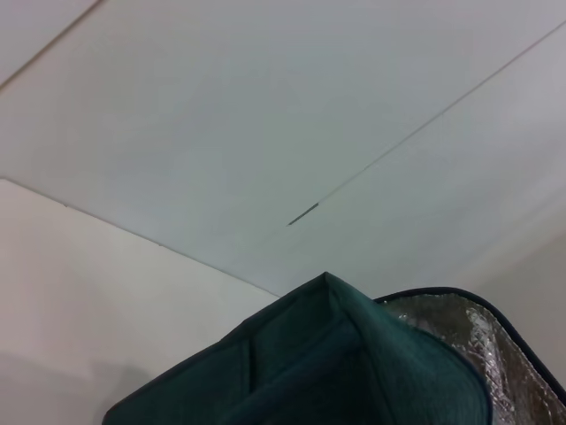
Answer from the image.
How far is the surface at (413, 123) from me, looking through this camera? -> Roughly 23.9 inches from the viewpoint.
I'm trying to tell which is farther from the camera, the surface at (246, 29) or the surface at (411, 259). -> The surface at (411, 259) sits farther back.
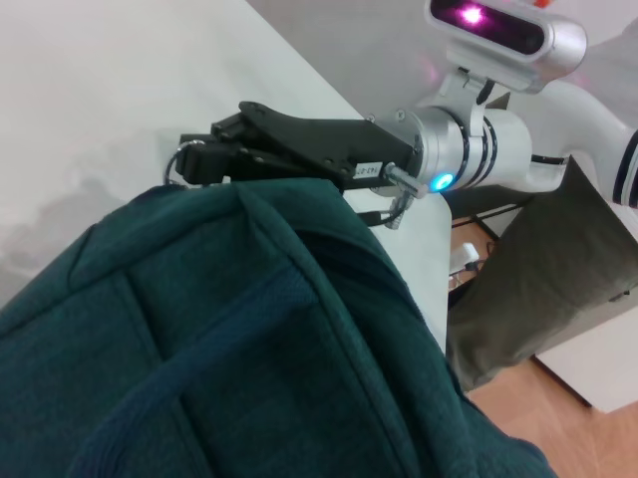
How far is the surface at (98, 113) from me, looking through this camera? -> Roughly 16.7 inches from the viewpoint.
